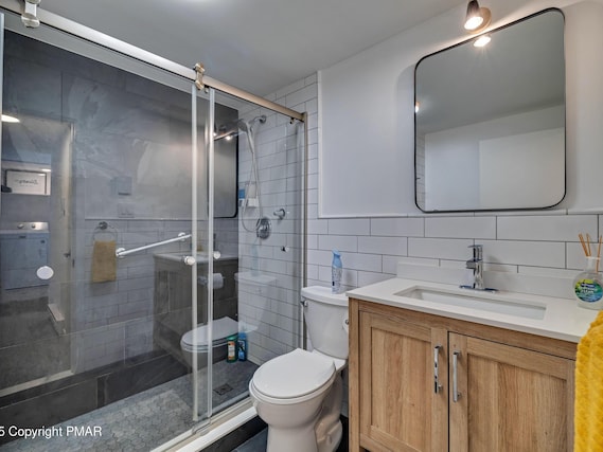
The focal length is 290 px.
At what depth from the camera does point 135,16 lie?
1482 millimetres

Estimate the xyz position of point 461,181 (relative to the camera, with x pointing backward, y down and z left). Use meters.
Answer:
(-1.39, -0.22, -0.78)

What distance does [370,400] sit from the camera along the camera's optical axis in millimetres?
1179

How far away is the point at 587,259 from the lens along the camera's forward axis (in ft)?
3.39

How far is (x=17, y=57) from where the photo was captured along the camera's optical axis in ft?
4.46

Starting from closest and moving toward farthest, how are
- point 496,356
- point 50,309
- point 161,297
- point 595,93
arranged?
point 496,356, point 595,93, point 50,309, point 161,297

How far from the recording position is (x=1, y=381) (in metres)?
1.37

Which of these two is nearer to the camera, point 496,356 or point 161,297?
point 496,356

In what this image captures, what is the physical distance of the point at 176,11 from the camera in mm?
1437

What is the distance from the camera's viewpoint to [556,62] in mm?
1152

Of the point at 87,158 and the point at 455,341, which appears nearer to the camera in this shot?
the point at 455,341

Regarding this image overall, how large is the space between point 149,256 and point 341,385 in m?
1.51

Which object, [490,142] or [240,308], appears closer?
[490,142]

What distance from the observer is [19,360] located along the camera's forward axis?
60.6 inches

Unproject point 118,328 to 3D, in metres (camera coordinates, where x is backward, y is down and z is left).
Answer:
(-1.93, 0.69, 1.23)

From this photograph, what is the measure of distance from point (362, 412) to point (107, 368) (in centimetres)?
165

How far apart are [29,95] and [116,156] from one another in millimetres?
481

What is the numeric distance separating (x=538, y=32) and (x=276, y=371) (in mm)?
1915

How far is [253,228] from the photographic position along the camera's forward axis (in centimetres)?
220

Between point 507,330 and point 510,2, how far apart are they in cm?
140

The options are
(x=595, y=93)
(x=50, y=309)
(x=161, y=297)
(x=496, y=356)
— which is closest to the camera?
(x=496, y=356)

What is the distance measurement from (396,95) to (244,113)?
3.55 ft

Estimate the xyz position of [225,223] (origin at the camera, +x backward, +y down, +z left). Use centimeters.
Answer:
(-203, -2, 54)
